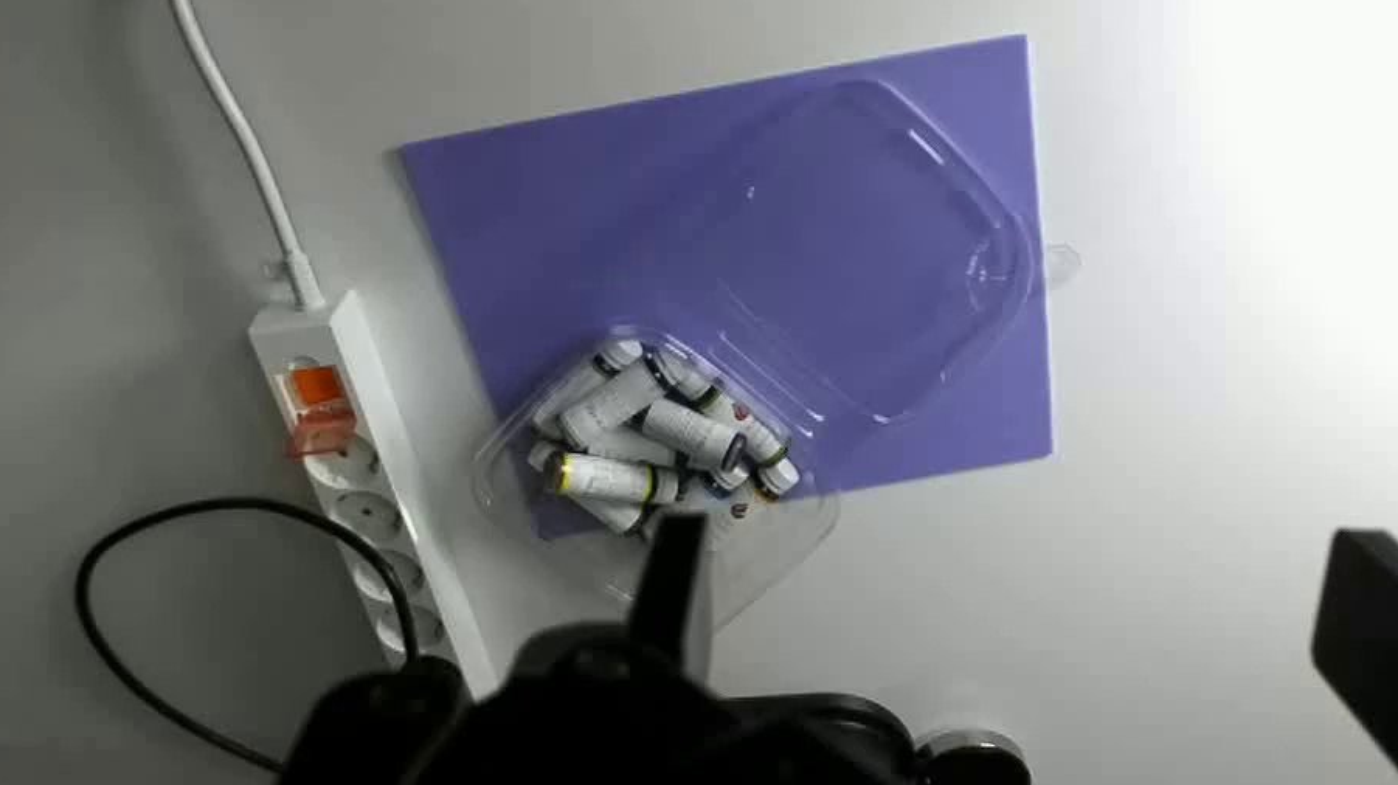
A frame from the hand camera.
Question: In a NumPy image array indexed as img[row, col] with row 0 at the top, is the row index of the lid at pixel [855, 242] smaller than that of the power strip?
Answer: yes

Question: To tow the power strip over to the lid, which way should the robot drag it, right or left?
Answer: right

Question: Pulling the power strip toward the side edge of the photo it's farthest from: right or left?
Answer: right

